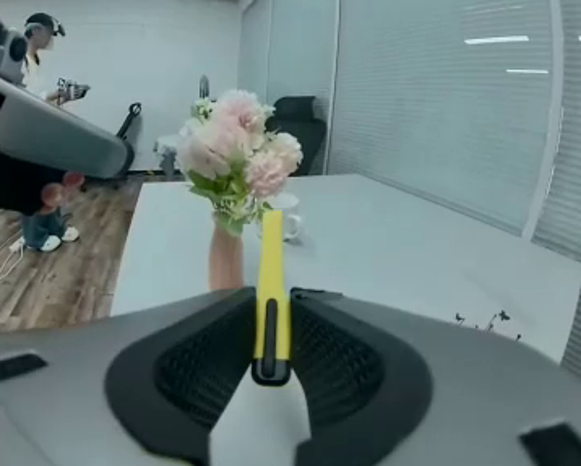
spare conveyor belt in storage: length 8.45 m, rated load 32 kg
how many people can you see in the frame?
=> There is one person in view.
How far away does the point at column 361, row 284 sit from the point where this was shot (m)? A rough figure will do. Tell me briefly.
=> Approximately 0.44 m.
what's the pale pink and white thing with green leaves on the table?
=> a bunch of flowers
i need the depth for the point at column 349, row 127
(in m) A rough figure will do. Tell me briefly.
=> I'd say 1.24 m.
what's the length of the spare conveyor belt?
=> 8.45 m
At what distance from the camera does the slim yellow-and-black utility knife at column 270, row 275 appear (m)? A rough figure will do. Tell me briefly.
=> It's 0.13 m away.
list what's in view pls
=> A yellow and black tool in the gripper, flowers in a vase, a white cup, a white table, a black chair, part of a robot arm and a person in a cap.
